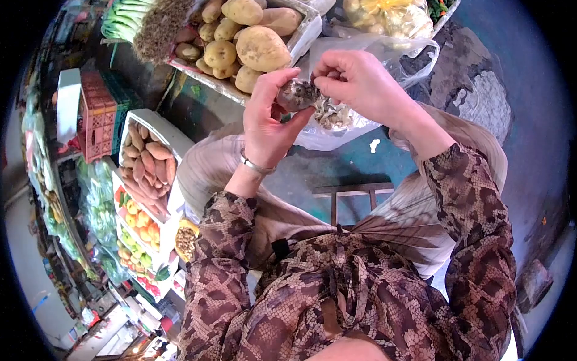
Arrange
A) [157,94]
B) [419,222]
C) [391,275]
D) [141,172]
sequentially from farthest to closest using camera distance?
[157,94], [141,172], [419,222], [391,275]

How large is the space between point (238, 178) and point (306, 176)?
19.45 inches

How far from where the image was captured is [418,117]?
0.508ft

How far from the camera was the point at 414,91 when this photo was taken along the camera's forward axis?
1.562 ft

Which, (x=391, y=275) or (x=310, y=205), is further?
(x=310, y=205)

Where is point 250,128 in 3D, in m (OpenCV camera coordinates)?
(-0.048, -0.065, 0.231)

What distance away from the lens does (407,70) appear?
1.638 ft

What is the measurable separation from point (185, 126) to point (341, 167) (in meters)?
0.802

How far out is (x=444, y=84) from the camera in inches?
17.99

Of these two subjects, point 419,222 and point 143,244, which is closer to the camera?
point 419,222

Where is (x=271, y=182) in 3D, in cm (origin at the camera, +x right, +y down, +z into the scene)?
(-7.2, 0.7, 79.8)

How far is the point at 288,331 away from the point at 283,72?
306 mm

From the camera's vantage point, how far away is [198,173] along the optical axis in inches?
12.19

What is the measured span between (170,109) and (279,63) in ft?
2.834

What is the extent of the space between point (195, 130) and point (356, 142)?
75.3 centimetres

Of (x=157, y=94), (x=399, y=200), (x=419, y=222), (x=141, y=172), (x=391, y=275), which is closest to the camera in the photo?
(x=391, y=275)

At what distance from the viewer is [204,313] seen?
0.190 metres

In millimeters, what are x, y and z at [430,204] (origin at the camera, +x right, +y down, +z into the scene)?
(234, 39, 247)

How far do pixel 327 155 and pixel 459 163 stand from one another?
1.840ft

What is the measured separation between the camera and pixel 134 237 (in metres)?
0.840

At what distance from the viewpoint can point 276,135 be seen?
234mm

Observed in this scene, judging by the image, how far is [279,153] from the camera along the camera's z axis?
0.810 ft

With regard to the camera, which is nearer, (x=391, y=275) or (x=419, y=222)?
(x=391, y=275)
